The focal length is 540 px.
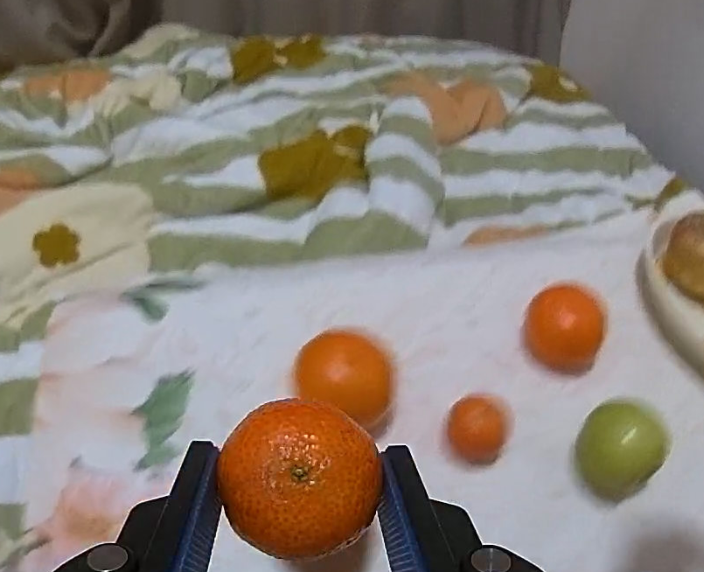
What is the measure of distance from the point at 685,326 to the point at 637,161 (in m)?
0.695

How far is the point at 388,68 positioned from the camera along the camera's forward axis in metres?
1.050

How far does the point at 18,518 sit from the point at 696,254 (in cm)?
67.0

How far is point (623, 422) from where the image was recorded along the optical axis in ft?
0.871

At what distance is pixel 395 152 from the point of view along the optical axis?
760mm

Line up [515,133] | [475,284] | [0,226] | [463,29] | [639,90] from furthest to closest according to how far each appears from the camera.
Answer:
[463,29]
[639,90]
[515,133]
[0,226]
[475,284]

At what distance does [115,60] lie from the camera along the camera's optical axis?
41.17 inches

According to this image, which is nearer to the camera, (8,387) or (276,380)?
(276,380)

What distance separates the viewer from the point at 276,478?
3.86 inches

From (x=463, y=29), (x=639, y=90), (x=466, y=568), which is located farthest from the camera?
(x=463, y=29)

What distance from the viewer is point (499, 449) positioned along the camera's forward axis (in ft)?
0.934

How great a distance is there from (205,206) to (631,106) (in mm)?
1053

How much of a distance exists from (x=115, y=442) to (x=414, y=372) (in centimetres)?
18.9

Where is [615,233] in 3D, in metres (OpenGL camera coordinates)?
(0.258, 0.054, -0.482)

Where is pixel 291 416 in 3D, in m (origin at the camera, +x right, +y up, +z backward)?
(-0.012, -0.027, -0.108)

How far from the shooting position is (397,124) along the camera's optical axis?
0.830m

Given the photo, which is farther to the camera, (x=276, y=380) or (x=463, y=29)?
(x=463, y=29)

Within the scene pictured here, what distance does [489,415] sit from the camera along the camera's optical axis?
11.10 inches

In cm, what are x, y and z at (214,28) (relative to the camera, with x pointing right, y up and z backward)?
(-34.5, 68.5, -127.5)

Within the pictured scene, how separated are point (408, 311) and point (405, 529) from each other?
11.33 inches

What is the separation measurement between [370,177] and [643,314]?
0.403 m

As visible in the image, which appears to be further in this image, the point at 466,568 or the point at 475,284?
the point at 475,284

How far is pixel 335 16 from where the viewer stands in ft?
4.370
